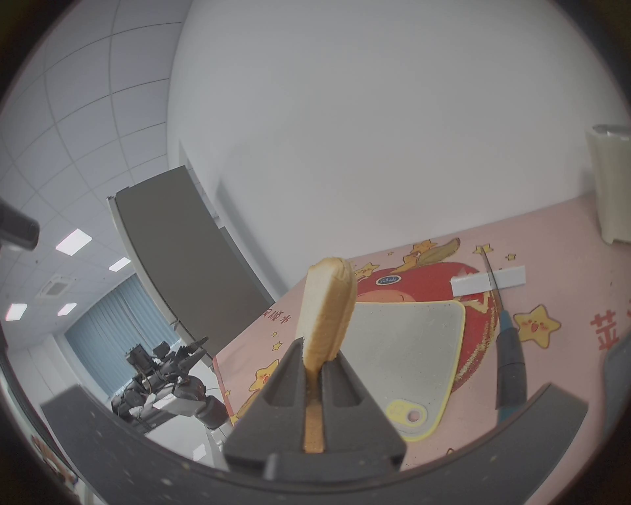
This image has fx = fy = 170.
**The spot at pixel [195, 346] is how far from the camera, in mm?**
375

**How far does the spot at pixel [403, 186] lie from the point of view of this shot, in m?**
0.401

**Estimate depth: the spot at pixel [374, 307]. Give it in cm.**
31.4

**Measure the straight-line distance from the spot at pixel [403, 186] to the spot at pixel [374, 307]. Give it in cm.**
31.5

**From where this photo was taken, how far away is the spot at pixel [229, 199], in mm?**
1087

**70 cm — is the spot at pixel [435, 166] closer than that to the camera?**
Yes.

